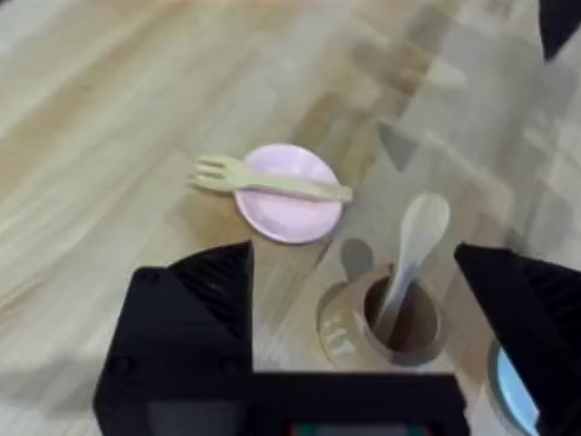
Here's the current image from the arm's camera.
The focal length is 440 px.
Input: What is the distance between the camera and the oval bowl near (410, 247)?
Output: 24.3 cm.
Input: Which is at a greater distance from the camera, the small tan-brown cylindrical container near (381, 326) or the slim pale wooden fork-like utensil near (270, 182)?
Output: The slim pale wooden fork-like utensil.
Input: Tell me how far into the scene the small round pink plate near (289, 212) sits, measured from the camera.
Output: 31.9 cm.
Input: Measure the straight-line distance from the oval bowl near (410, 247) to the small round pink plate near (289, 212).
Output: 10.2 cm.
